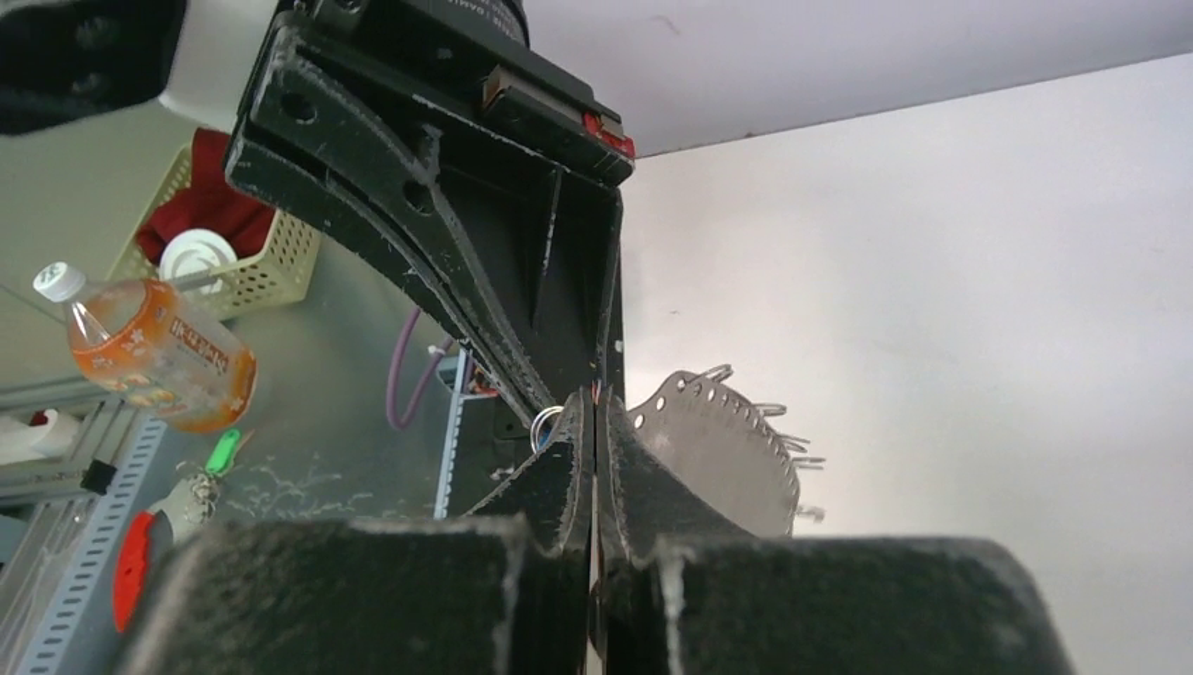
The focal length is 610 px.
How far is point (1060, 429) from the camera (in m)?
0.434
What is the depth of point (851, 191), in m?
0.608
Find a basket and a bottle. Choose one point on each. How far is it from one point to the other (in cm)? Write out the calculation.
Basket: pixel (266, 280), depth ≈ 66.8 cm
Bottle: pixel (155, 350), depth ≈ 52.5 cm
Difference in the image plane ≈ 7.7 cm
Depth difference = 66.8 − 52.5 = 14.3 cm
Straight-line distance = √(difference in the image plane² + depth difference²) = √(7.7² + 14.3²) = 16.2 cm
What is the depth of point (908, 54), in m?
0.670
